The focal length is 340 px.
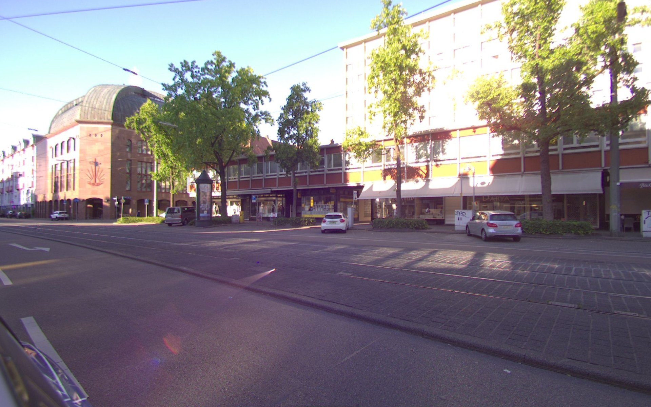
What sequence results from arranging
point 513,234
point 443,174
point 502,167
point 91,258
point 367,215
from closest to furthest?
point 91,258
point 513,234
point 502,167
point 443,174
point 367,215

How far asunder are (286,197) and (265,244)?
97.7 feet

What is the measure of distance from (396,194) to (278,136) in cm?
1254

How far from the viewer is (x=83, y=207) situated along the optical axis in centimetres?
5659

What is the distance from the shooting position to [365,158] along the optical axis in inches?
1076

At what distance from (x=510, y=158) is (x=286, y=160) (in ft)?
64.0

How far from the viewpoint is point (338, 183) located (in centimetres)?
3441

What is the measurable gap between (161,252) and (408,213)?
2783 cm

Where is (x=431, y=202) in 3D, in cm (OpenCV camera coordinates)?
(1137, 6, 3463)

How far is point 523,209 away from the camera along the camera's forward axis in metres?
26.9

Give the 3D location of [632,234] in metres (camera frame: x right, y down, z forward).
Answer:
(17.38, 1.74, 18.85)

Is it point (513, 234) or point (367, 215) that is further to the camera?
point (367, 215)

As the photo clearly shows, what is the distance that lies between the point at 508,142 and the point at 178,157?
1431 inches

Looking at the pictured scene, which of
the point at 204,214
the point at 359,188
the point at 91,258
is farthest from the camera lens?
the point at 359,188

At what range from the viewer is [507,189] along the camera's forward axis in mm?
24318

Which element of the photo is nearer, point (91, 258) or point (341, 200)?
point (91, 258)

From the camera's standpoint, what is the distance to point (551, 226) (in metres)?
18.7

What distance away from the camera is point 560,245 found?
1545 cm

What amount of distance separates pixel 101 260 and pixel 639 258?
1659 cm

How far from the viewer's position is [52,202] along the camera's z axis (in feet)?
225

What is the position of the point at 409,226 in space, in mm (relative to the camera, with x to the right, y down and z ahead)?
(6426, 1709, 24304)

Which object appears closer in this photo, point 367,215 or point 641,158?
point 641,158

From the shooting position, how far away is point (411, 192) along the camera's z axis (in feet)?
94.9
